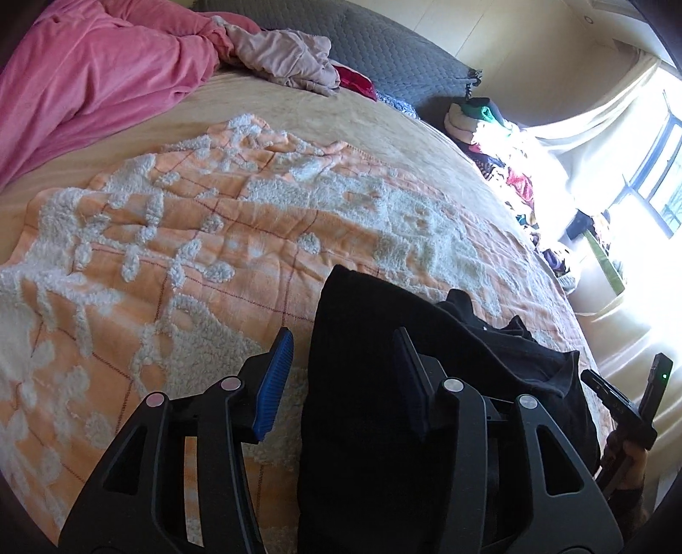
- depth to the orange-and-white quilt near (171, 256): 6 inches
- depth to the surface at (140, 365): 4 inches
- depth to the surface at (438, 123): 65 inches
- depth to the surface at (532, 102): 53 inches
